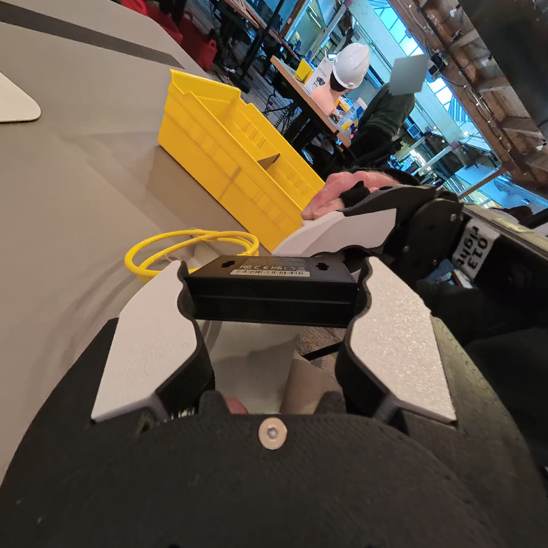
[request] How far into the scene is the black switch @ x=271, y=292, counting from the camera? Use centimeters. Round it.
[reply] 11
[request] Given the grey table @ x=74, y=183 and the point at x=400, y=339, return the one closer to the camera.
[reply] point at x=400, y=339
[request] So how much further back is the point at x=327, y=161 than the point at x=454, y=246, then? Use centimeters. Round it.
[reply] 201
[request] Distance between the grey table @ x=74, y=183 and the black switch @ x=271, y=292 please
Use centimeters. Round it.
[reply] 27
